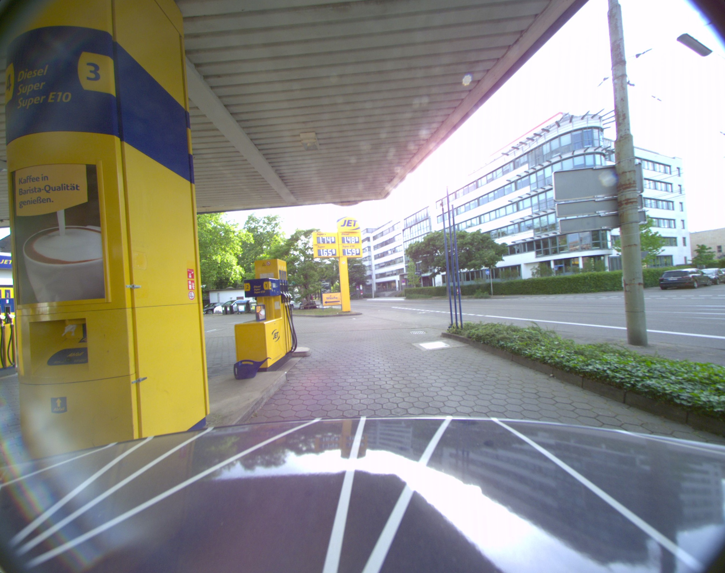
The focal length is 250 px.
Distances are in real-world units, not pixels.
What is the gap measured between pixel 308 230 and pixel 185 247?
81.9 ft

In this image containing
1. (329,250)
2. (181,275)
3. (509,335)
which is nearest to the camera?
(181,275)

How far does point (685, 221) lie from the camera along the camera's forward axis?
4574 cm

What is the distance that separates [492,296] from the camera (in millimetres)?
29182

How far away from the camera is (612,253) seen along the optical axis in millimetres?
31004

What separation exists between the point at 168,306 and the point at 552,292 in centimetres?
3176

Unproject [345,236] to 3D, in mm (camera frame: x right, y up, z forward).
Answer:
(-1510, 4306, 20967)

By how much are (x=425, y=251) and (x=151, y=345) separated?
3376 cm

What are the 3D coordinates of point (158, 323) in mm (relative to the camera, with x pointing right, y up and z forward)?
(-1813, -297, 2249)

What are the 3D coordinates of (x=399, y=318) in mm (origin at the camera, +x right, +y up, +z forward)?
(2306, -1895, 16704)

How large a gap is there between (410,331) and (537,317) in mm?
6692

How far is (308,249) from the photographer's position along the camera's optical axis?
1177 inches

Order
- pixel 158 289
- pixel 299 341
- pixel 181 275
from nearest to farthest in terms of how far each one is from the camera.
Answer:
pixel 158 289 → pixel 181 275 → pixel 299 341

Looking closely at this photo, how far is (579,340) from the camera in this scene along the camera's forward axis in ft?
25.1

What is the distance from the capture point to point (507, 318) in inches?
523

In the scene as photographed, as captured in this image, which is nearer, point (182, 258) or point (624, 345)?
point (182, 258)

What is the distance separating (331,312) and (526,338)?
17079 millimetres

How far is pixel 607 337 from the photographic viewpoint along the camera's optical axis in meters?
8.04

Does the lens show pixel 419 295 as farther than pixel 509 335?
Yes

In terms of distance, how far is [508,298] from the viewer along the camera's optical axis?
89.1 feet

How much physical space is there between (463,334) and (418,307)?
52.4ft

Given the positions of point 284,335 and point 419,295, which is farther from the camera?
point 419,295

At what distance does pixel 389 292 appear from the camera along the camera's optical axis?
66755 millimetres
